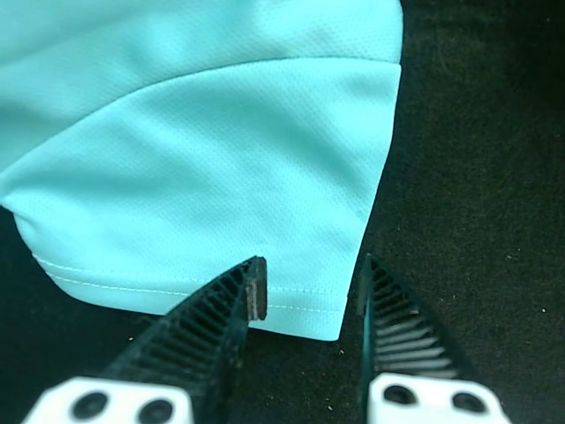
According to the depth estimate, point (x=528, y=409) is 17.2 centimeters from the camera.
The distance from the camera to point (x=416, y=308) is 10.1 centimeters.
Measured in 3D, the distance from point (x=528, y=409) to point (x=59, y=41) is 23.0 centimeters.
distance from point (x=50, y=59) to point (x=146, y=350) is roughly 9.9 centimeters
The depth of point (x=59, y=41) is 12.8 centimeters.
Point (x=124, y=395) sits 7.4 centimeters from the camera.
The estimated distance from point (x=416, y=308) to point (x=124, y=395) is 6.9 centimeters.
